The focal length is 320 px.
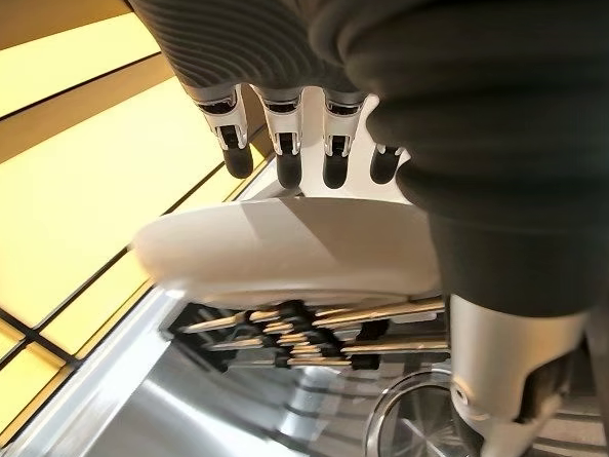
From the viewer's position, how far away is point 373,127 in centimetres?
6.6

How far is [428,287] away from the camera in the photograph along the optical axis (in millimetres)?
125

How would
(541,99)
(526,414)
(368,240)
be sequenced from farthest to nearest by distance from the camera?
(368,240) → (526,414) → (541,99)

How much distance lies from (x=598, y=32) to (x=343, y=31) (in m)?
0.034

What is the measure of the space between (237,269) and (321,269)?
36 mm

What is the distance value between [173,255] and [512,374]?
4.99 inches

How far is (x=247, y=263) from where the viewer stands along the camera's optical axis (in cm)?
13.1

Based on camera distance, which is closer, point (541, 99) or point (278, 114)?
point (541, 99)

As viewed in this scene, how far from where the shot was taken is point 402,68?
0.173ft

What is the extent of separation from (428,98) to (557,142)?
20mm

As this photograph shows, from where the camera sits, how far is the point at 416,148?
6.0cm

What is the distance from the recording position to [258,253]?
128 mm

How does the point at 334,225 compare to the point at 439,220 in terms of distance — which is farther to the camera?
the point at 334,225

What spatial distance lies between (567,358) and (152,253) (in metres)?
0.148

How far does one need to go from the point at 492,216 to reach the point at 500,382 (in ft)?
0.136

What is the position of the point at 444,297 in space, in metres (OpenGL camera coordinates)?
(0.033, -0.016, -0.076)

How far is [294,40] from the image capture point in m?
0.072

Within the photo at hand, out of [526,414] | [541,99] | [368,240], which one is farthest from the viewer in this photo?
[368,240]

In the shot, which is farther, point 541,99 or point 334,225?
point 334,225

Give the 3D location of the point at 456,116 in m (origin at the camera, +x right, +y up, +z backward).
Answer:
(0.024, 0.018, -0.052)

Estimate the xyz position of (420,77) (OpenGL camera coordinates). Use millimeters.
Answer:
(18, 24, -52)

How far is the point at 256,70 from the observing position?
0.272 feet

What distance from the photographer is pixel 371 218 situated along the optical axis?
0.117 meters
